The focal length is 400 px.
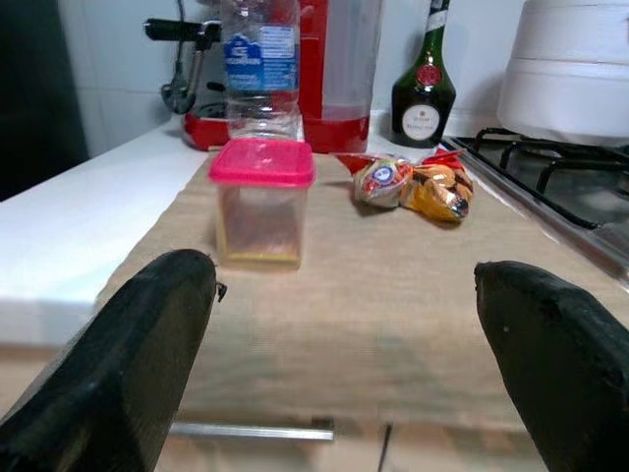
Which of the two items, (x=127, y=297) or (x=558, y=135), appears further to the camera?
(x=558, y=135)

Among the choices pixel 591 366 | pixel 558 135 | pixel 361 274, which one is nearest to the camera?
pixel 591 366

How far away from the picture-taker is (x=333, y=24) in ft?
1.530

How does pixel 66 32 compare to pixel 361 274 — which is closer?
pixel 361 274

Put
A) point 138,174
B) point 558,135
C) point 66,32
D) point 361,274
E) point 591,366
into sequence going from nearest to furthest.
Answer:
point 591,366
point 361,274
point 138,174
point 558,135
point 66,32

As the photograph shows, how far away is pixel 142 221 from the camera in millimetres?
318

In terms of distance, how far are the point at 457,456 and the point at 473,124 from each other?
1.895 feet

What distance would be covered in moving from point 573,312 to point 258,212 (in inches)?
7.52

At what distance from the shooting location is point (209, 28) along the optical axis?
1.627 feet

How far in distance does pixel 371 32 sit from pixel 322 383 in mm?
440

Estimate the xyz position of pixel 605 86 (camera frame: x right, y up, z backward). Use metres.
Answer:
(0.340, 0.170, -0.466)

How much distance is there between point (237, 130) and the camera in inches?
13.27

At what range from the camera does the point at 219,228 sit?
25.1 centimetres

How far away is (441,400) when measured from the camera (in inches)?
9.04

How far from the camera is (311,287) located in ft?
0.811

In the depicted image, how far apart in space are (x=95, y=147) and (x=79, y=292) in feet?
2.066

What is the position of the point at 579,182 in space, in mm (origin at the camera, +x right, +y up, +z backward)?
(299, 56, -449)

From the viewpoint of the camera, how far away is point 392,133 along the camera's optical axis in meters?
0.656

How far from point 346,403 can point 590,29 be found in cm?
49.8

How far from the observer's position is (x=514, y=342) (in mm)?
84

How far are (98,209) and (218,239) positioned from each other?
0.145 metres

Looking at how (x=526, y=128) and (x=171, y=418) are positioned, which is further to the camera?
(x=526, y=128)

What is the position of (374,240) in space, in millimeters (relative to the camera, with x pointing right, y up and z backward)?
(47, -7, -312)
